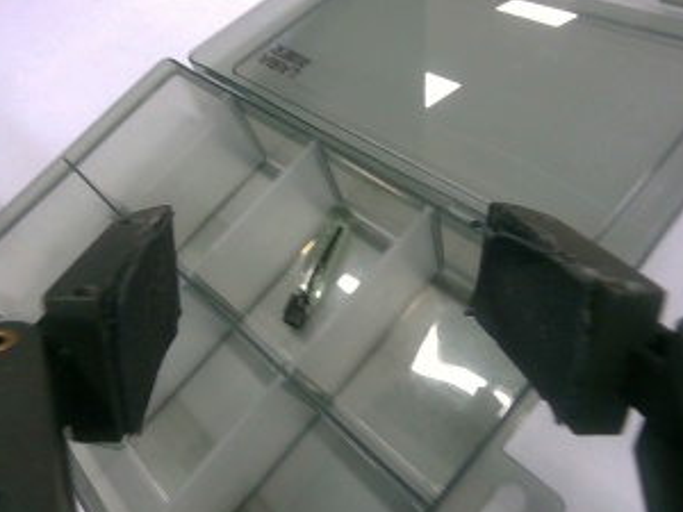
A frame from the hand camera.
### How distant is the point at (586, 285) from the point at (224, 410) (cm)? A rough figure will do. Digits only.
14

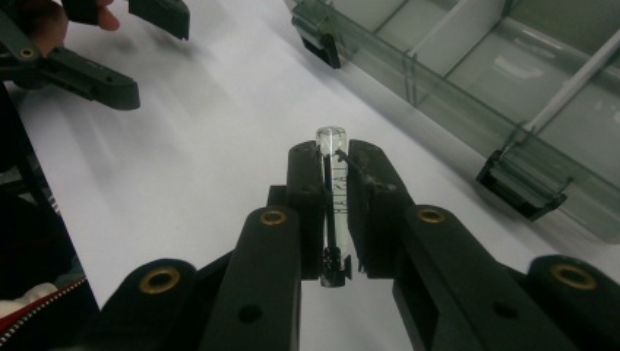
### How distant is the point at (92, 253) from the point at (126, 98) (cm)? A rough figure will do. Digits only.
11

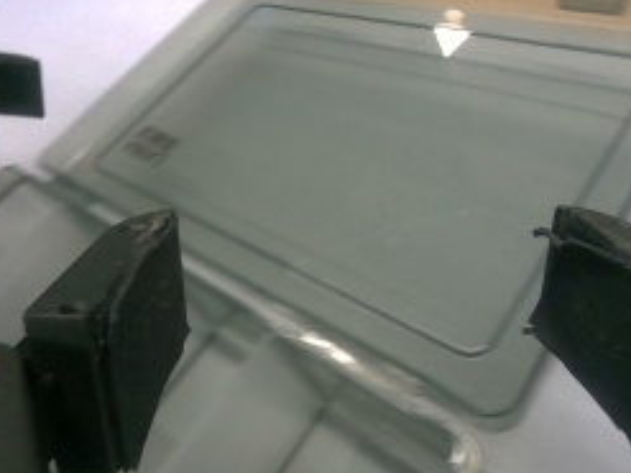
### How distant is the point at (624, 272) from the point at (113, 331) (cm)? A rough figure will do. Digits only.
7

